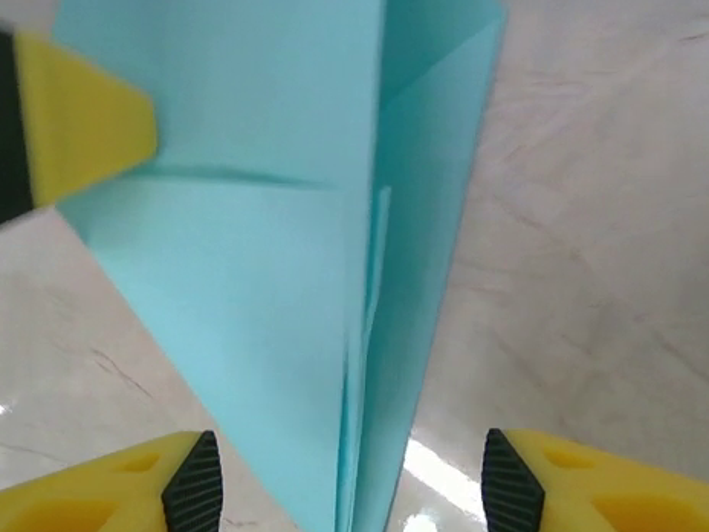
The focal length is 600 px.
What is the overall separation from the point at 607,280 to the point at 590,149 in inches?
1.05

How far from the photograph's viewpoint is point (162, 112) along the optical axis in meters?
0.146

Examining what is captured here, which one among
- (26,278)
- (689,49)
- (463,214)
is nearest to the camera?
(689,49)

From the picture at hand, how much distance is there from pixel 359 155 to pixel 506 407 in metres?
0.061

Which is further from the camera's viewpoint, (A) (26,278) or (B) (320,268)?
(A) (26,278)

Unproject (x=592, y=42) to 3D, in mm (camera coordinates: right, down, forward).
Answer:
(49, -46, 121)

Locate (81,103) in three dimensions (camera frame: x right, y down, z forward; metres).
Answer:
(-0.057, -0.034, 0.122)

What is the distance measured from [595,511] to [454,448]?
0.068 metres

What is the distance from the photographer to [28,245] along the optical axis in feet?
0.748

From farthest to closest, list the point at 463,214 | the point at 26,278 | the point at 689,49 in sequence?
the point at 26,278
the point at 463,214
the point at 689,49

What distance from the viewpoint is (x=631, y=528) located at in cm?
7.2

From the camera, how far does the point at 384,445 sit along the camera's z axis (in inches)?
5.58

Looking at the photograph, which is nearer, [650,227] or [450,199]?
[650,227]

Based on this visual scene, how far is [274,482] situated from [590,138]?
4.17 inches

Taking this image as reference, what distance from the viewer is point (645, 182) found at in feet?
0.379

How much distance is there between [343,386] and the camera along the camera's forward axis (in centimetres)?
13.1

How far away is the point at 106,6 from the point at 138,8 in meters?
0.012

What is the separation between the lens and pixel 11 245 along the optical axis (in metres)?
0.234

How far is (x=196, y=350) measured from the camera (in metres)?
0.146

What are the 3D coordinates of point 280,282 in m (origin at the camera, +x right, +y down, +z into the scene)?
(-0.016, 0.003, 0.134)

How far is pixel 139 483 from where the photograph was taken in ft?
0.238

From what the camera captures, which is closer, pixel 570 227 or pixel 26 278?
pixel 570 227

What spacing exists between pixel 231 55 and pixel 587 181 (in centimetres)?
8.4
